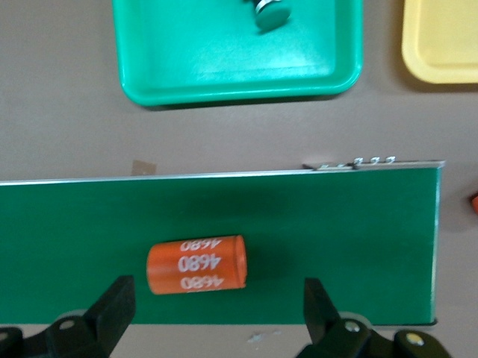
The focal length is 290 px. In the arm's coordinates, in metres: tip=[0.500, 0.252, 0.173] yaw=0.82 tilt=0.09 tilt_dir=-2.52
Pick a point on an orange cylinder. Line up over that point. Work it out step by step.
Orange cylinder: pixel (210, 264)
Going straight down, the gripper lands at: (233, 246)
Offset right in the image ≈ -0.018 m
Offset up in the image ≈ -0.013 m
Image right, in the arm's axes = (cos(yaw), sin(yaw)) = (cos(0.82), sin(0.82)) = (0.682, 0.731)
Image up, in the arm's axes = (-sin(yaw), cos(yaw)) = (-0.731, 0.682)
Move = offset right * image right + offset up * image up = -0.018 * (0.682, 0.731) + (-0.013) * (-0.731, 0.682) = (-0.003, -0.022) m
New position = tip + move = (0.500, 0.252) + (-0.003, -0.022) = (0.497, 0.230) m
Length of the move = sqrt((-0.003)^2 + (-0.022)^2) = 0.022 m
Lined up already (within 0.02 m)? 0.022 >= 0.02, so no
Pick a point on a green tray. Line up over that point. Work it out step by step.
Green tray: pixel (190, 51)
Going straight down, the gripper lands at: (233, 246)
Offset right in the image ≈ -0.057 m
Offset up in the image ≈ 0.186 m
Image right, in the arm's axes = (cos(yaw), sin(yaw)) = (cos(0.82), sin(0.82)) = (0.682, 0.731)
Image up, in the arm's axes = (-sin(yaw), cos(yaw)) = (-0.731, 0.682)
Move = offset right * image right + offset up * image up = -0.057 * (0.682, 0.731) + 0.186 * (-0.731, 0.682) = (-0.175, 0.085) m
New position = tip + move = (0.500, 0.252) + (-0.175, 0.085) = (0.325, 0.337) m
Length of the move = sqrt((-0.175)^2 + 0.085^2) = 0.195 m
Lined up already (within 0.02 m)? 0.195 >= 0.02, so no
